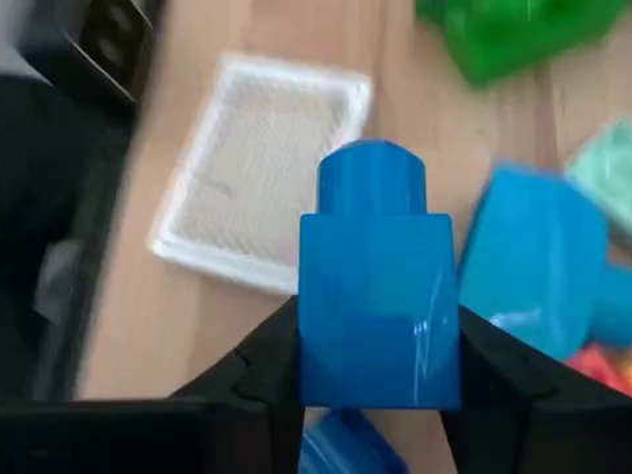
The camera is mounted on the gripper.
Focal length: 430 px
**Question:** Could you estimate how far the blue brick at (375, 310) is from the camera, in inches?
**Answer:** 3.2 in

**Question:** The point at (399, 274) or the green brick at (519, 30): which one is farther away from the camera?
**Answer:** The green brick at (519, 30)

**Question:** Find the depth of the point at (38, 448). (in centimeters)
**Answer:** 3.5 cm

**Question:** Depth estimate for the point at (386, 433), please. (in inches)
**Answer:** 5.7 in

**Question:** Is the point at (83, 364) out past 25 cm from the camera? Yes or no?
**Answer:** No

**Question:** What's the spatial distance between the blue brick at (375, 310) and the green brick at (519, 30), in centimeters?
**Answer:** 13.8 cm

